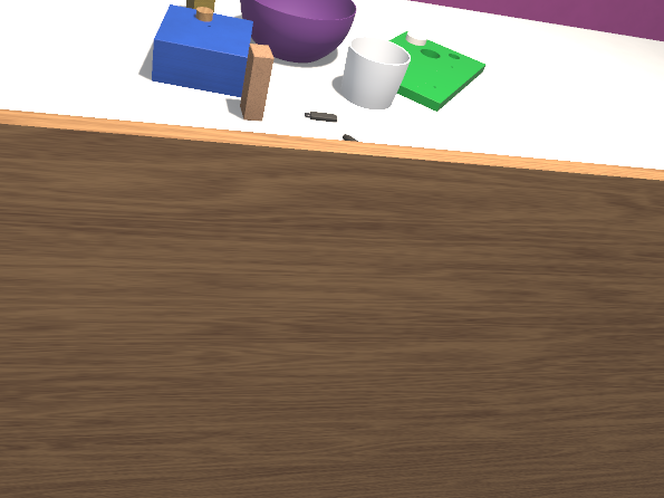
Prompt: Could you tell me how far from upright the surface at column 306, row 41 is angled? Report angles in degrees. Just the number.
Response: 16

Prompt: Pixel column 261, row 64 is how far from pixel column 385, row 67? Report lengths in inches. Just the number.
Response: 7

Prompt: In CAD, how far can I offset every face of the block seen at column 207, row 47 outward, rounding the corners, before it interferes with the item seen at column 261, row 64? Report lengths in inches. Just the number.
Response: 1

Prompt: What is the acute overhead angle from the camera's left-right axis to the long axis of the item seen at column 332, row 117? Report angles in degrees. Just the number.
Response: 10

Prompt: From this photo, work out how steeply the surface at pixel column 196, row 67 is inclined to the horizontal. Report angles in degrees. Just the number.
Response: 90

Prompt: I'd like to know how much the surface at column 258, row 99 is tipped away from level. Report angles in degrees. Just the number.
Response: 90

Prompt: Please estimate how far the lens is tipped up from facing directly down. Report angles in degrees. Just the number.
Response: 51

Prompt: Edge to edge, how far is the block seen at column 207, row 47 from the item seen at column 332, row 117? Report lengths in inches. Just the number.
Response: 3

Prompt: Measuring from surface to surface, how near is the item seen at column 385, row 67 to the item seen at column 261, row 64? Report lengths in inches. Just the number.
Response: 5

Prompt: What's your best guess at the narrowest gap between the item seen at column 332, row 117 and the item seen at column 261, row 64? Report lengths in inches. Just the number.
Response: 2

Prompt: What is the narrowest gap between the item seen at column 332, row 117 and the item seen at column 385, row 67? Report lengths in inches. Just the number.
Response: 2

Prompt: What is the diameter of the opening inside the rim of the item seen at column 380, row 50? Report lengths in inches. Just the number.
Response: 3

